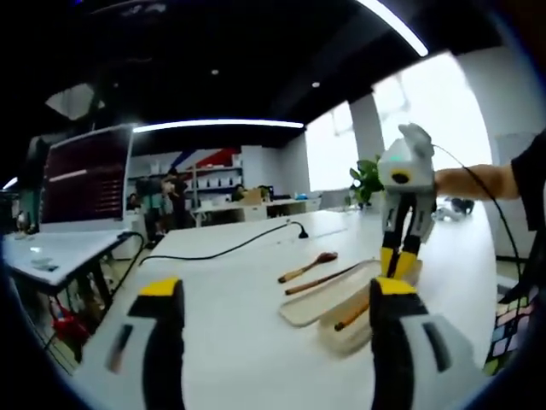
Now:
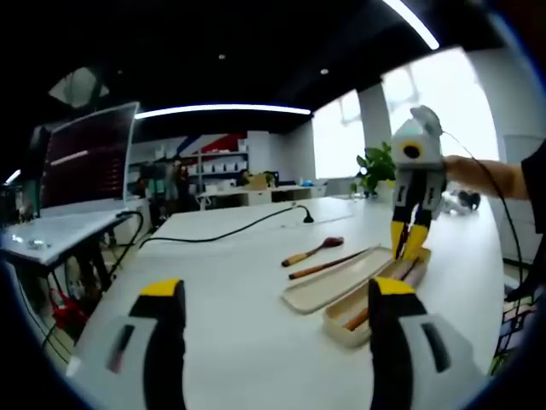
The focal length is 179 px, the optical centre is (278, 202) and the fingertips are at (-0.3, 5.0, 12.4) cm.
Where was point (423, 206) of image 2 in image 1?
[412, 231]
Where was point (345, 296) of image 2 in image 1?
[339, 308]
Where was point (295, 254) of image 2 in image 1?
[291, 271]
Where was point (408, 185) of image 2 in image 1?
[397, 208]
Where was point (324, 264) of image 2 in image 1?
[319, 279]
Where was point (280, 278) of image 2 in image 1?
[276, 294]
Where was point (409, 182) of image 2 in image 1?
[398, 204]
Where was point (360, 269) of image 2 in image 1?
[354, 282]
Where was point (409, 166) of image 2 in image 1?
[398, 189]
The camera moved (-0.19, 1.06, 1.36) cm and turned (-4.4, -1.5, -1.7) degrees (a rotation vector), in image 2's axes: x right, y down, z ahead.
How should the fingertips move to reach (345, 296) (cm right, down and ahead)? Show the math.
In image 1: (339, 308)
Lens distortion: too large to triangulate
Depth by eye ≈ 17.2 cm
Right of the camera ≈ 7.6 cm
Down from the camera ≈ 10.6 cm
Offset = (right, down, depth) - fingertips = (7.6, 10.6, 17.2) - (-0.3, 5.0, 12.4) = (7.9, 5.6, 4.8) cm
If I closed now, would that point be between the fingertips? no
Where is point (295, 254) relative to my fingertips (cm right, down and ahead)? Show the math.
In image 1: (291, 271)
Lens distortion: small
Without the rotation = (291, 271) rotated by (4.4, 1.5, 1.7) degrees = (294, 256)
Disparity in y = 256 - 254 = 2 px, too small to triangulate
Depth by eye ≈ 34.7 cm
Right of the camera ≈ 3.5 cm
Down from the camera ≈ 10.4 cm
Offset = (right, down, depth) - fingertips = (3.5, 10.4, 34.7) - (-0.3, 5.0, 12.4) = (3.8, 5.4, 22.3) cm
If I closed now, would that point be between the fingertips? no
